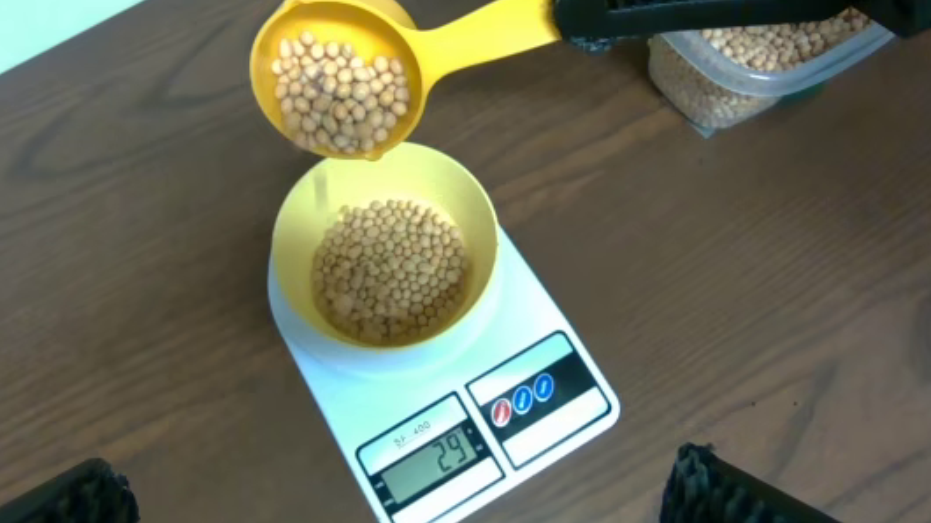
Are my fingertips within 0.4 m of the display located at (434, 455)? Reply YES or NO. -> YES
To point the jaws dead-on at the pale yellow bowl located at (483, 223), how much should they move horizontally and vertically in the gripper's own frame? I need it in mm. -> right 47 mm, then down 33 mm
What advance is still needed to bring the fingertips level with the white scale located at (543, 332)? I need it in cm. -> 22.3 cm
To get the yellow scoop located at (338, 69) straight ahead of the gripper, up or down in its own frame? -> up
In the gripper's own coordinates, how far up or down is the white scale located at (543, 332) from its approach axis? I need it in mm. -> down 101 mm
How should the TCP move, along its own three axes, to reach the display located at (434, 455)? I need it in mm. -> right 21 mm, then down 155 mm, then forward 178 mm
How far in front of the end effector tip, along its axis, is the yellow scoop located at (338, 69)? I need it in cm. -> 14.8 cm
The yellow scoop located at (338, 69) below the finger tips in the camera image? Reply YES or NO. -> NO
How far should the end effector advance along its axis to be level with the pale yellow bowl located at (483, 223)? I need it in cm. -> 22.3 cm
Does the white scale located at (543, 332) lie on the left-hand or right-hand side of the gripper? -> right
